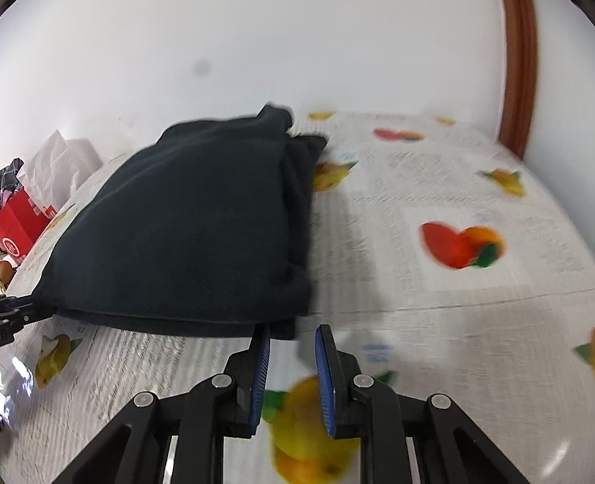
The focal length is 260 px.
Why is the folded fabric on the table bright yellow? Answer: It isn't yellow; it's black or very dark.
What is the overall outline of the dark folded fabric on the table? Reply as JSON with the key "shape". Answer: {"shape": "roughly four-sided"}
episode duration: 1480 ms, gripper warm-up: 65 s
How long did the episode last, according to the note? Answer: 1480 ms
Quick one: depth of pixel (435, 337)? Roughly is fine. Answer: about 129 millimetres
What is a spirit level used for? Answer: A spirit level is used to check whether a surface is perfectly horizontal or vertical.
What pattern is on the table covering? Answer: It has colorful fruit with green leaves printed on a pale background.
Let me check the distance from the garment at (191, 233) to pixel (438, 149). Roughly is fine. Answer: about 341 millimetres
